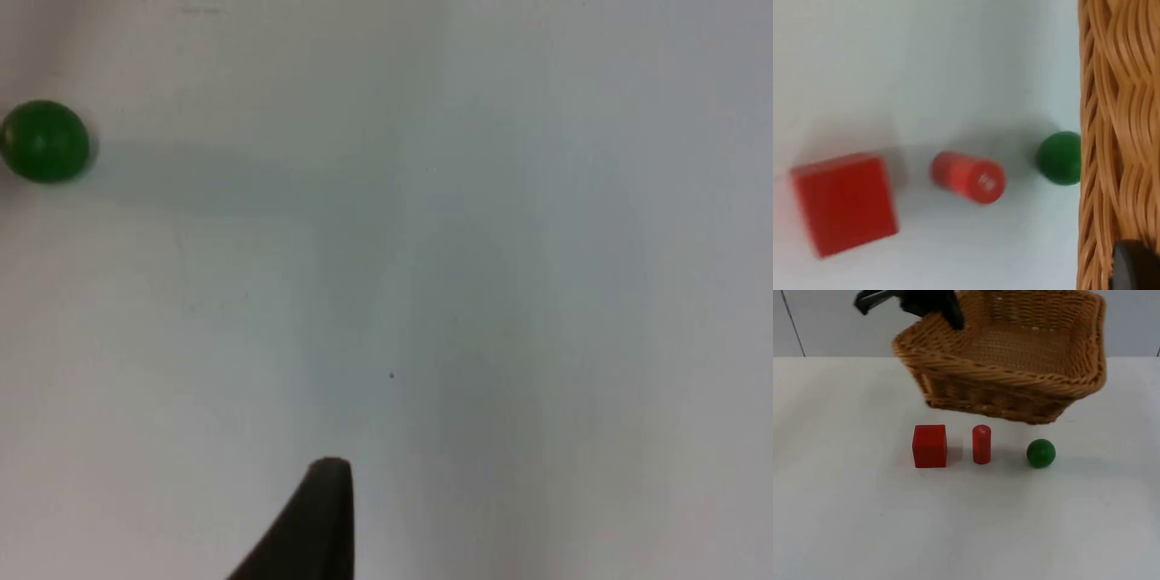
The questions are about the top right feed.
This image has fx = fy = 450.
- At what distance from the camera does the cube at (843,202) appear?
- 10.2in
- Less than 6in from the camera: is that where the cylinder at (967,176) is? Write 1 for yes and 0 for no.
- 0
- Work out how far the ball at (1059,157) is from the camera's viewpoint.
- 13.9in
